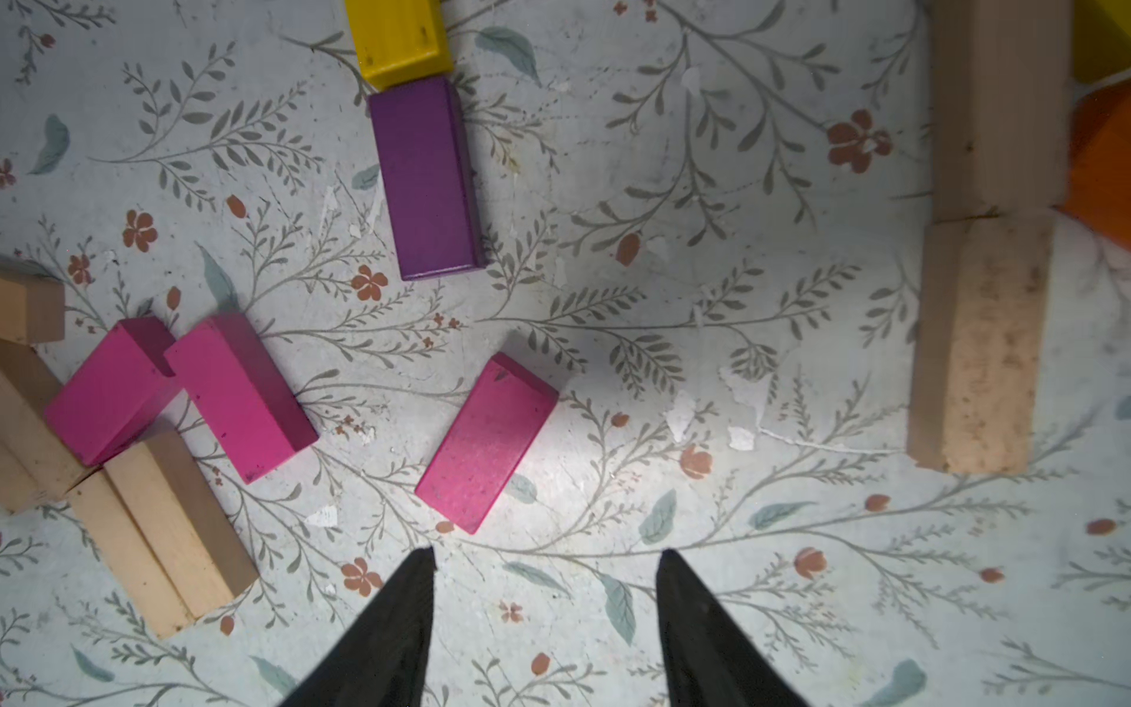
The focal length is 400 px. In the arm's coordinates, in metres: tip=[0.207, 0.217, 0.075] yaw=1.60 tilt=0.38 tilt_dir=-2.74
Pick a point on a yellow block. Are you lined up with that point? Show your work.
Yellow block: at (397, 36)
Spot straight below the gripper: (574, 463)
Gap right in the image ≈ -0.059 m
Gap up in the image ≈ 0.142 m
Image right, in the arm's axes = (cos(yaw), sin(yaw)) = (cos(1.60), sin(1.60)) = (-0.029, 1.000)
Image up, in the arm's axes = (-sin(yaw), cos(yaw)) = (-1.000, -0.029)
Move = gap right × image right + gap up × image up = -0.059 × (-0.029, 1.000) + 0.142 × (-1.000, -0.029) = (-0.140, -0.063) m
New position = tip + move = (0.207, 0.217) + (-0.140, -0.063) = (0.067, 0.154) m
Distance to move = √((-0.140)² + (-0.063)²) = 0.154 m
Lined up (within 0.02 m)? 0.154 ≥ 0.02, so no
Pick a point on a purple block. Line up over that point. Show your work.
Purple block: at (424, 178)
Spot straight below the gripper: (574, 463)
Gap right in the image ≈ -0.051 m
Gap up in the image ≈ 0.100 m
Image right, in the arm's axes = (cos(yaw), sin(yaw)) = (cos(1.60), sin(1.60)) = (-0.029, 1.000)
Image up, in the arm's axes = (-sin(yaw), cos(yaw)) = (-1.000, -0.029)
Move = gap right × image right + gap up × image up = -0.051 × (-0.029, 1.000) + 0.100 × (-1.000, -0.029) = (-0.099, -0.054) m
New position = tip + move = (0.207, 0.217) + (-0.099, -0.054) = (0.108, 0.163) m
Distance to move = √((-0.099)² + (-0.054)²) = 0.113 m
Lined up before the move (within 0.02 m)? 0.113 ≥ 0.02, so no
